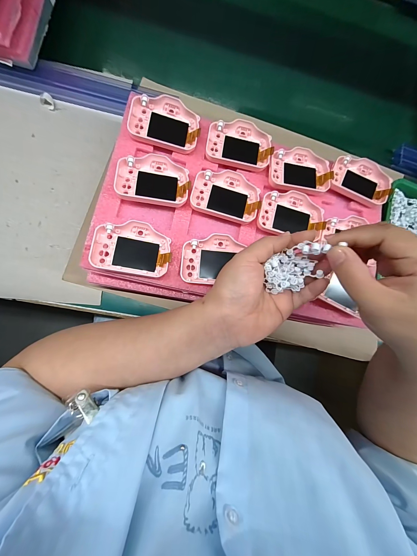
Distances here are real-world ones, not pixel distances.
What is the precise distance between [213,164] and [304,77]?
1.171 feet

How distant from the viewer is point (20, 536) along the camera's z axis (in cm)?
10.7

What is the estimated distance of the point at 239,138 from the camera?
312mm

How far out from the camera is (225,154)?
1.004 ft

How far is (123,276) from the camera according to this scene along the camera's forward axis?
268 millimetres

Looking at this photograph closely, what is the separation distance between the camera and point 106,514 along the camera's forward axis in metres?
0.13

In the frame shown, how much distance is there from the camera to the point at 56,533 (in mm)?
118

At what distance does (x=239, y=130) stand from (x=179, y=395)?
0.33m

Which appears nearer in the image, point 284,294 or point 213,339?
point 213,339

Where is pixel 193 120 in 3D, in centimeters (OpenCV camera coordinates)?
(-1.9, -20.3, 29.8)

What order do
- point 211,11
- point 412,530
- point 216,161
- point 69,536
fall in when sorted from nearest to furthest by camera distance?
point 69,536, point 412,530, point 216,161, point 211,11

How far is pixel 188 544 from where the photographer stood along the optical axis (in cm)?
14.7

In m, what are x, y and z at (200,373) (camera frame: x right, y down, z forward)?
(-0.008, 0.098, 0.236)

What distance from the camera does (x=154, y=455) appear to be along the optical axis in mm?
165

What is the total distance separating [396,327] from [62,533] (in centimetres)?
23.9

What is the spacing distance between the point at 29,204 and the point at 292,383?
1.988 feet

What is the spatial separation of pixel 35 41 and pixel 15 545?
20.72 inches

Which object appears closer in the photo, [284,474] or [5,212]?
[284,474]

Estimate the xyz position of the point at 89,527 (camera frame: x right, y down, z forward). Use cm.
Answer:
(-6.5, 13.6, 12.6)

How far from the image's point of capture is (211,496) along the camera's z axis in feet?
0.56

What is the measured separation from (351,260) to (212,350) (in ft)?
0.45

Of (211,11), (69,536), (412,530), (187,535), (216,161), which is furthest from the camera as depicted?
(211,11)

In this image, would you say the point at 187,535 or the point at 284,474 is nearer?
the point at 187,535
